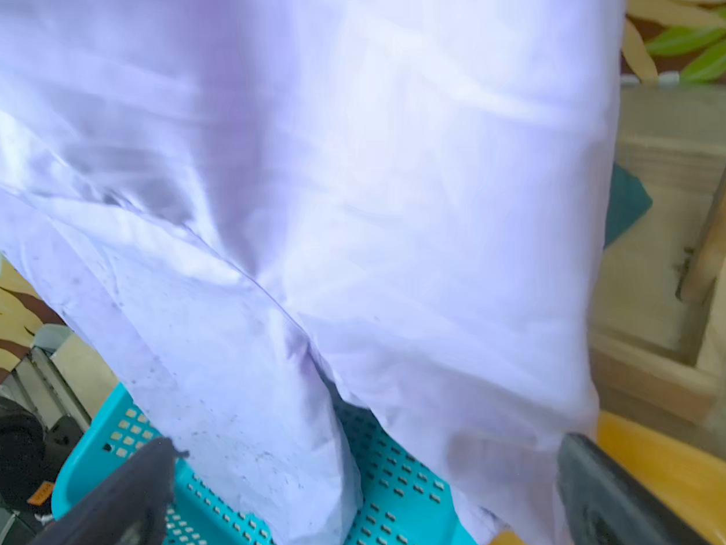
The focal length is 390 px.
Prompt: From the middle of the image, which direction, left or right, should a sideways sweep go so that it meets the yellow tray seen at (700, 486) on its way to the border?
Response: right

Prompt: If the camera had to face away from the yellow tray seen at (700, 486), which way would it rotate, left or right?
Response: left

